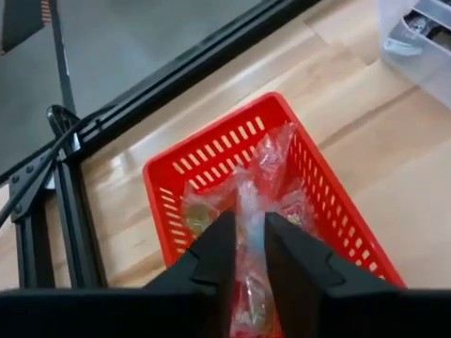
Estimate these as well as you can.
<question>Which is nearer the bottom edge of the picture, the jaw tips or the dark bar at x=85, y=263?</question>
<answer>the dark bar at x=85, y=263</answer>
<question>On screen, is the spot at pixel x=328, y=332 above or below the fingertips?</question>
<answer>below</answer>
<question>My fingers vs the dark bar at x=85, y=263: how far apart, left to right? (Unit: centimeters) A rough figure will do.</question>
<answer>left 13 cm</answer>
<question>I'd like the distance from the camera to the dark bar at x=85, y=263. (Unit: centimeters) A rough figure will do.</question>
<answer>~26 cm</answer>
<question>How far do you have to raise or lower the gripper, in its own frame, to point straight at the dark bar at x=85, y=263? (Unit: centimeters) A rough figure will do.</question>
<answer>down 11 cm</answer>
